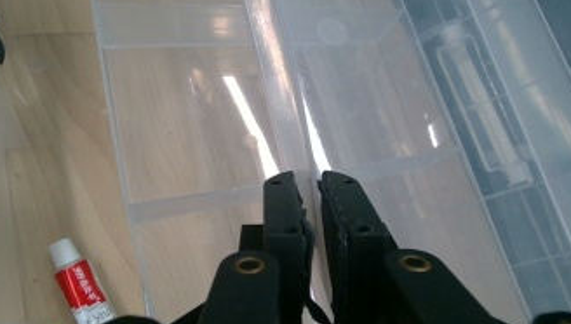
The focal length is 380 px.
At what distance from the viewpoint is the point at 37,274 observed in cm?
23.7

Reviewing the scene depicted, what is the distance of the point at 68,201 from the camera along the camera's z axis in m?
0.259

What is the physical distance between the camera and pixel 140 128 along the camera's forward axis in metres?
0.296

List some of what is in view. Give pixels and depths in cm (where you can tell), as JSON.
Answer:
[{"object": "lid", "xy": [500, 72]}, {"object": "small red-and-white tube", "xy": [80, 295], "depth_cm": 22.5}]

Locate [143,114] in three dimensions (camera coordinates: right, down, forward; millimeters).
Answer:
(-113, -38, 301)

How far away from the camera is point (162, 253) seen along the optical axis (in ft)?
0.880

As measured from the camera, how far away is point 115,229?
263 millimetres

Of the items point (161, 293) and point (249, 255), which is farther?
point (161, 293)

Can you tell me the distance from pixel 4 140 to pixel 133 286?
136mm

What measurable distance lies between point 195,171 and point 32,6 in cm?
18.6

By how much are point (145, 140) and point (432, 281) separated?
26.7 centimetres

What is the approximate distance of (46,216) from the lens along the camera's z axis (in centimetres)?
25.1

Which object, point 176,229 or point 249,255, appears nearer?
point 249,255

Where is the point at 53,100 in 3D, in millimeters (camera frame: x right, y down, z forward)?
(-174, -46, 279)

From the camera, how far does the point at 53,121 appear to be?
0.899 feet

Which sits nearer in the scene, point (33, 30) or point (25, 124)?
point (25, 124)

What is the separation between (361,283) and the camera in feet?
0.262
